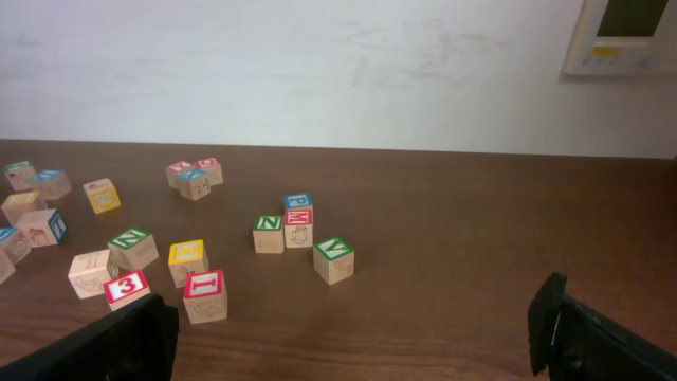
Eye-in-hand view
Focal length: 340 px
Is pixel (33, 252) nearer the camera than pixel (197, 118), or is it the reverse?
Answer:
Pixel (33, 252).
Estimate the distance between the camera and pixel (259, 90).
Answer:
580 millimeters.
Depth to pixel (378, 279), please.
Answer:
340 millimeters.
Work out how far pixel (408, 36) is from the camera's viewpoint.
Answer:
525 millimeters.
Find the distance between pixel (112, 231) and the camera.
Answer:
403 millimeters.
Camera distance of pixel (565, 340)?
Answer:
78 millimeters.
Length of the straight line joining pixel (378, 279) and pixel (408, 36)?
Answer:
380 millimeters.
